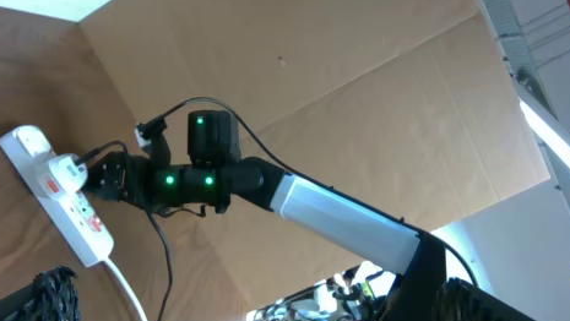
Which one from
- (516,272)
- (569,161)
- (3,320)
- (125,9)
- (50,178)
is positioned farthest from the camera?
(516,272)

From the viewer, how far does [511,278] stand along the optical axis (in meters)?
3.456

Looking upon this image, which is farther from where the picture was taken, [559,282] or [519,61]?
[559,282]

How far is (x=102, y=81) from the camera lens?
2.734ft

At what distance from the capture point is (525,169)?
35.95 inches

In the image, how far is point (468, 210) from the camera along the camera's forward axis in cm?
94.0

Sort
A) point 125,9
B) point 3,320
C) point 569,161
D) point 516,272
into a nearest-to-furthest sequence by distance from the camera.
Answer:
point 3,320, point 125,9, point 569,161, point 516,272

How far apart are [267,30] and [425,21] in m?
0.328

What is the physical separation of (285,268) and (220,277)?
16.4 centimetres

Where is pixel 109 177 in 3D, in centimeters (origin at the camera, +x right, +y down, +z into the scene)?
(-23.3, 2.2, 51.4)

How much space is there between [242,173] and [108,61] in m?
0.555

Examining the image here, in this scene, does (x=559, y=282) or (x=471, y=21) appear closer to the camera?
(x=471, y=21)

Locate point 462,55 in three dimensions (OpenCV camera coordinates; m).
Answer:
(0.371, -0.220, 0.857)

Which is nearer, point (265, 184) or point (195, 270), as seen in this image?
point (265, 184)

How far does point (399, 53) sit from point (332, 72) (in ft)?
0.470

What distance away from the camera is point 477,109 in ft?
2.903

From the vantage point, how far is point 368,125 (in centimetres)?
89.9

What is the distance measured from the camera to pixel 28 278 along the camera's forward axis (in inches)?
16.80

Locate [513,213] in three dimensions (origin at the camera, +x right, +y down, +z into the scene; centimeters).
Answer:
(183.4, 43.0, 333.2)

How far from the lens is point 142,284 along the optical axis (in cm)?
63.3

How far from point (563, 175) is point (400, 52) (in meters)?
2.903

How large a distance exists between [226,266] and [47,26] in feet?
2.190

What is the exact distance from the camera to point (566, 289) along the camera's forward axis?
345.9 centimetres
